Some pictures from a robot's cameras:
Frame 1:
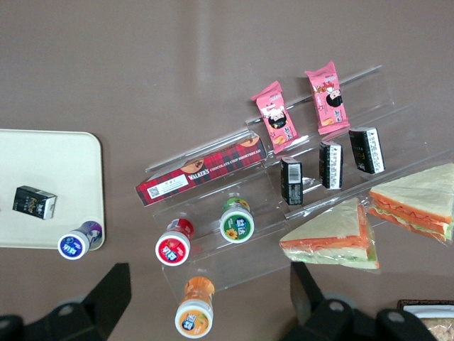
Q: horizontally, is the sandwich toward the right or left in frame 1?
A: Right.
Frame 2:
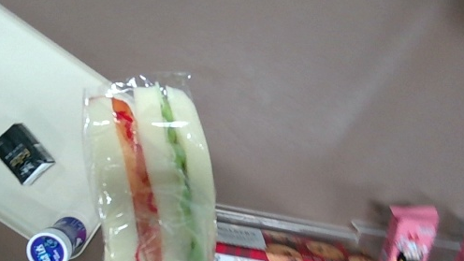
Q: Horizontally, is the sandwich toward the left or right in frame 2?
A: Left.
